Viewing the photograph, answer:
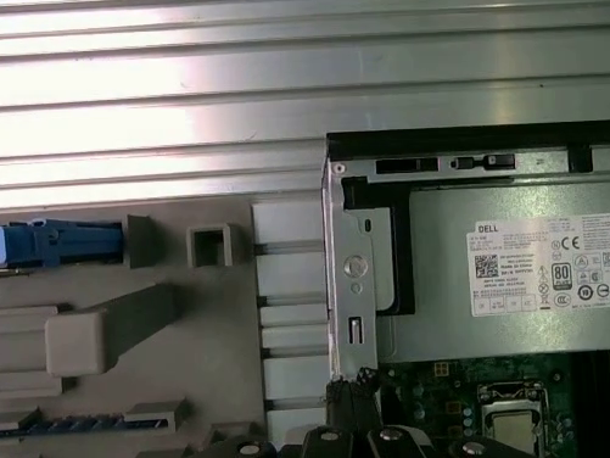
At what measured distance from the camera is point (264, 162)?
1.214ft

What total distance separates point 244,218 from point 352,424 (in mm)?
249

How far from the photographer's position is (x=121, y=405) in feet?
1.202

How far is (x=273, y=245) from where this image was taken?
0.371 meters

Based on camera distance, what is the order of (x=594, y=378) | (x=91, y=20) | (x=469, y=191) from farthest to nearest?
1. (x=91, y=20)
2. (x=594, y=378)
3. (x=469, y=191)

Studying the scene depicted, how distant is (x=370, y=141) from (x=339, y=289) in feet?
0.206

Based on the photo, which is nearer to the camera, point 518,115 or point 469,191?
point 469,191

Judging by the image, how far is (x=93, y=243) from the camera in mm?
291

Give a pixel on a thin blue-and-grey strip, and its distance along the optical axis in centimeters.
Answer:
(74, 425), 34.9 centimeters

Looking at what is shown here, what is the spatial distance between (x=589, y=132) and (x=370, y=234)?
0.339 ft

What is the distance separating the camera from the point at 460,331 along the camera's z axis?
21.2cm

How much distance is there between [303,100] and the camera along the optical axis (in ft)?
1.211

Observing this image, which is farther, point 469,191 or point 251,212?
point 251,212

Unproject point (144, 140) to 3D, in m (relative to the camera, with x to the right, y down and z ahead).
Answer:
(-0.123, -0.068, 0.372)

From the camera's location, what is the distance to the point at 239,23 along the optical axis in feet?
1.212

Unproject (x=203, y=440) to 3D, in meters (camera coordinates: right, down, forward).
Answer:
(-0.074, 0.154, 0.358)

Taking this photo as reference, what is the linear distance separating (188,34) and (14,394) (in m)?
0.295

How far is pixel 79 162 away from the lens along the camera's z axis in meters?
0.373
